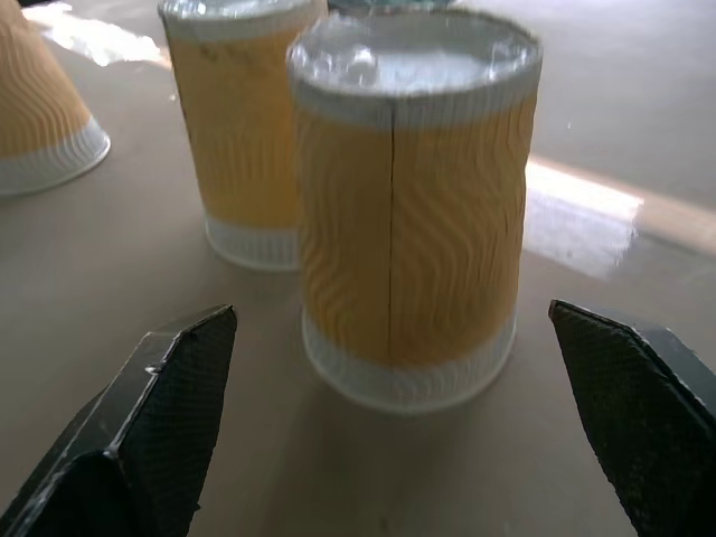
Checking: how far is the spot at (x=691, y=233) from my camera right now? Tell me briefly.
The spot at (x=691, y=233) sits about 16.2 centimeters away.
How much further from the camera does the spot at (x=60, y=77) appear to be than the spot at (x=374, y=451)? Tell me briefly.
I'd say 10.2 centimeters.
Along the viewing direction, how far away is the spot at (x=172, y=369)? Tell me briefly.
Roughly 7.0 centimeters from the viewpoint.
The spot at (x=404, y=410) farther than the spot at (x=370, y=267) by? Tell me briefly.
Looks like 2.1 centimeters.
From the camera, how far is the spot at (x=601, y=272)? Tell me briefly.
I'd estimate 15.1 centimeters.
